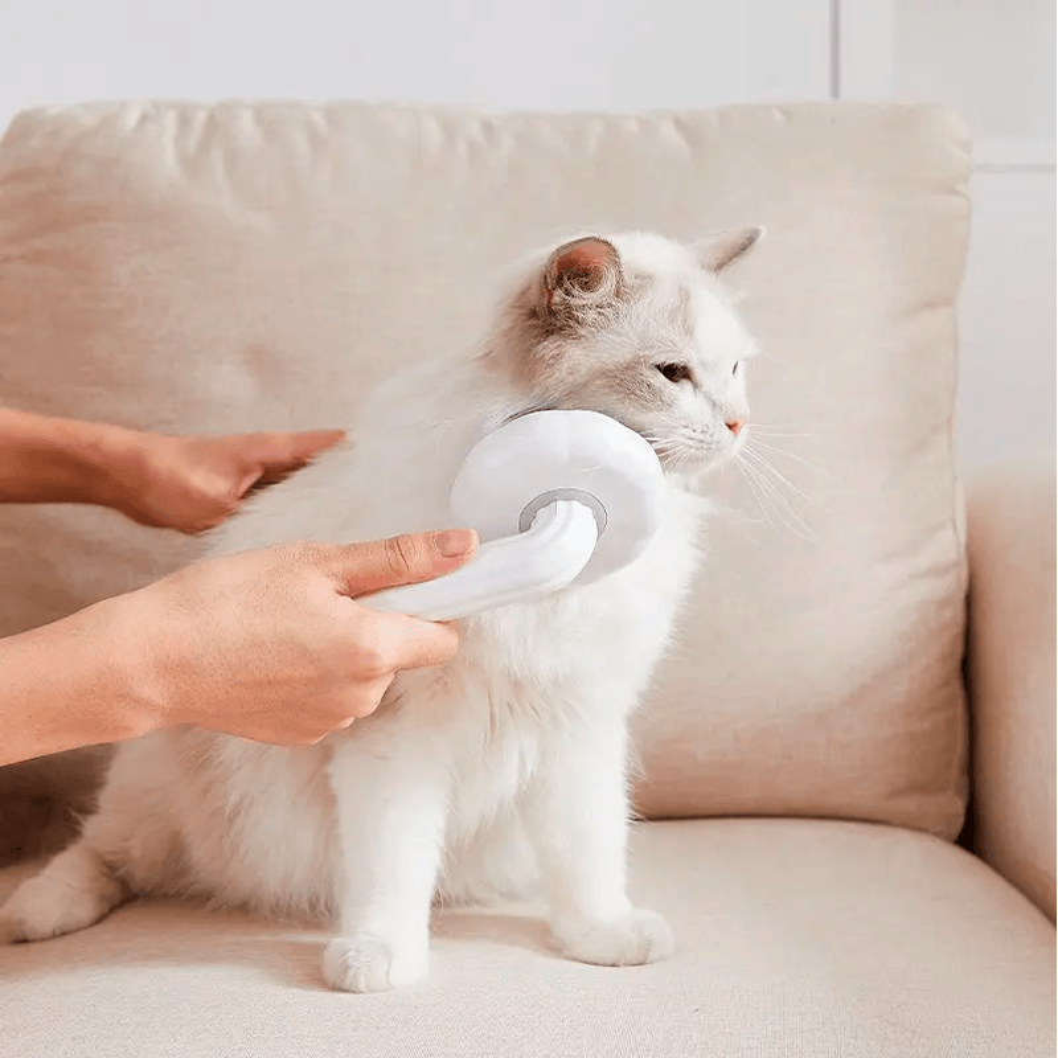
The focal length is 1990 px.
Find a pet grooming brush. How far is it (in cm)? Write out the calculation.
Pixel: (541, 512)
Endpoints: (382, 610), (647, 443)
Size in pixels = sqrt((647 - 382)^2 + (610 - 443)^2) = 313 px
Physical size ≈ 13.0 cm
Depth = focal length * physical size / size in pixels = 1990 * 13.0 / 313 = 82.7 cm
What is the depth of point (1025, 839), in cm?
101.3
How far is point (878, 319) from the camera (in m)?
1.12
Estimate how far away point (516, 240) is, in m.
1.12
